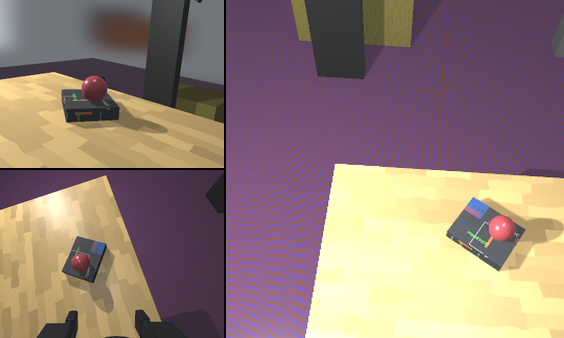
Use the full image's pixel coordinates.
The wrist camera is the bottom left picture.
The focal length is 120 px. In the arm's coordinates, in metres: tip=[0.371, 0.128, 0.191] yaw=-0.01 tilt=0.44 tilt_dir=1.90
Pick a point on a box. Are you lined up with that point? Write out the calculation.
Box: pixel (93, 254)
Going straight down, the gripper lands at: (113, 308)
Offset right in the image ≈ -0.057 m
Offset up in the image ≈ 0.169 m
Image right, in the arm's axes = (cos(yaw), sin(yaw)) = (cos(-0.01), sin(-0.01)) = (1.000, -0.010)
Image up, in the arm's axes = (-sin(yaw), cos(yaw)) = (0.010, 1.000)
Move = offset right · image right + offset up · image up = -0.057 · (1.000, -0.010) + 0.169 · (0.010, 1.000) = (-0.055, 0.170) m
New position = tip + move = (0.371, 0.128) + (-0.055, 0.170) = (0.316, 0.298) m
Length of the move = √((-0.055)² + 0.170²) = 0.179 m
Lined up (within 0.02 m)? 0.179 ≥ 0.02, so no
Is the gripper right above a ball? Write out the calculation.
Ball: pixel (80, 262)
Going straight down, the gripper lands at: (113, 308)
Offset right in the image ≈ -0.085 m
Offset up in the image ≈ 0.125 m
Image right, in the arm's axes = (cos(yaw), sin(yaw)) = (cos(-0.01), sin(-0.01)) = (1.000, -0.010)
Image up, in the arm's axes = (-sin(yaw), cos(yaw)) = (0.010, 1.000)
Move = offset right · image right + offset up · image up = -0.085 · (1.000, -0.010) + 0.125 · (0.010, 1.000) = (-0.084, 0.126) m
New position = tip + move = (0.371, 0.128) + (-0.084, 0.126) = (0.287, 0.254) m
Length of the move = √((-0.084)² + 0.126²) = 0.151 m
Lined up (within 0.02 m)? 0.151 ≥ 0.02, so no
